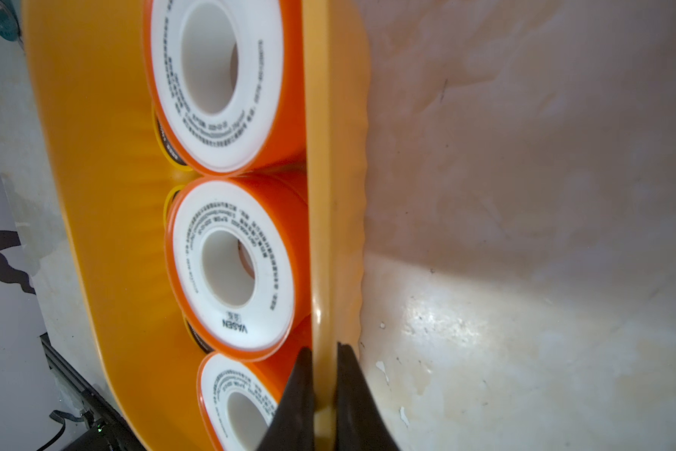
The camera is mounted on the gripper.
1. What's the distance from the claw tips to the orange sealing tape roll at 263,266?
4.1 cm
